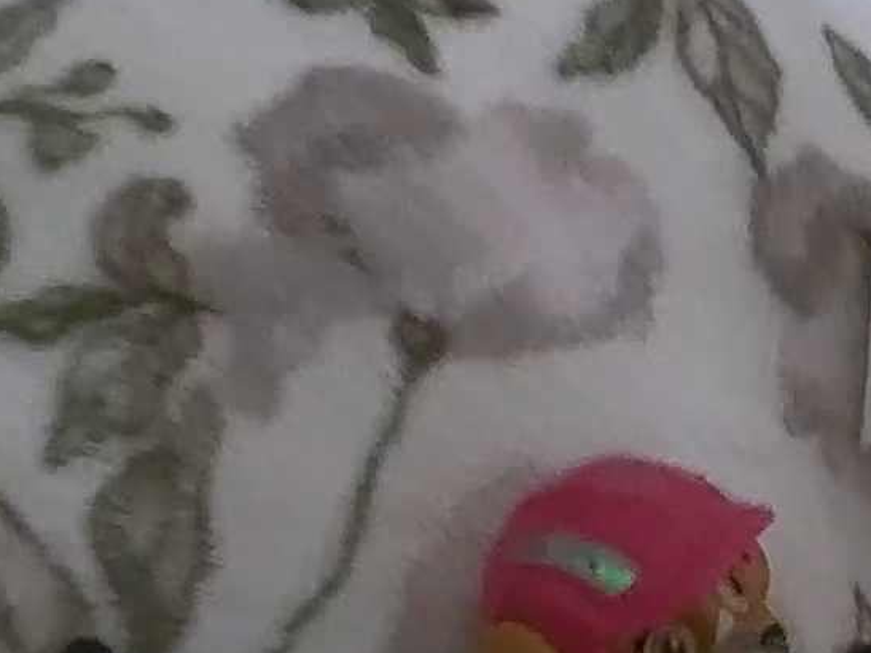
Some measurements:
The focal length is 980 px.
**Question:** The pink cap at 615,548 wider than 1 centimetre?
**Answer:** yes

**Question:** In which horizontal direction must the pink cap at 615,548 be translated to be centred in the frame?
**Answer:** left

